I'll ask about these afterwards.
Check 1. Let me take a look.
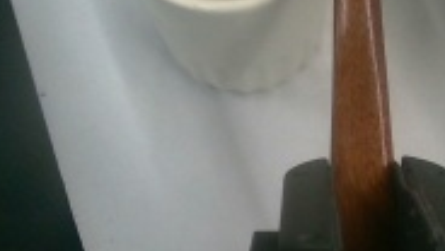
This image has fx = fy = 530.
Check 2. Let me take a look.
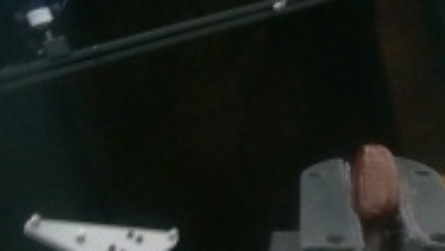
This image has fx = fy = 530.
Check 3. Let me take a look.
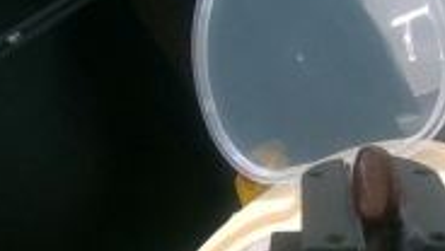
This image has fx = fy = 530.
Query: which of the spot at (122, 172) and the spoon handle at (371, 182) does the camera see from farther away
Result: The spot at (122, 172).
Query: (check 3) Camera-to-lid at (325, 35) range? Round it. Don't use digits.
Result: Ten inches.
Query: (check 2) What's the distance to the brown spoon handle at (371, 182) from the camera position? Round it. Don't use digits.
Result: Four inches.
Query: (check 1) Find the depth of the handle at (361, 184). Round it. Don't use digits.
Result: Four inches.
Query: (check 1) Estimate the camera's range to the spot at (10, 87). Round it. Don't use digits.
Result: Nine inches.
